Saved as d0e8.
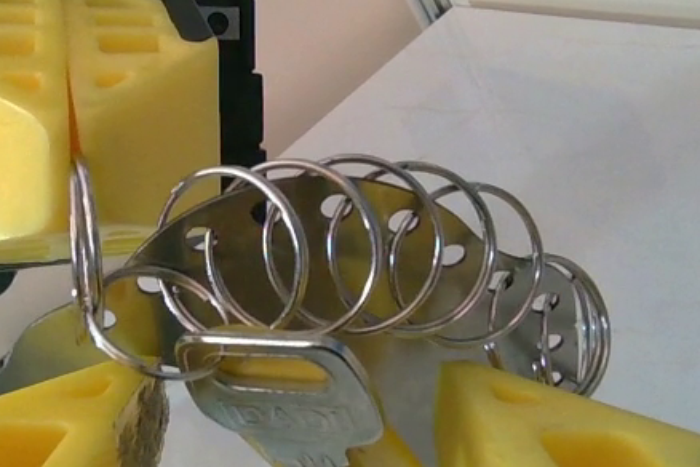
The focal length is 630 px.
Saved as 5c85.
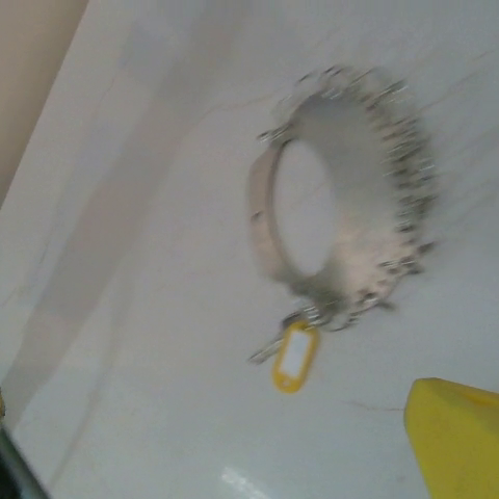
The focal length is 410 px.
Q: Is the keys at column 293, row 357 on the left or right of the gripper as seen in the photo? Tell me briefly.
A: I'd say right.
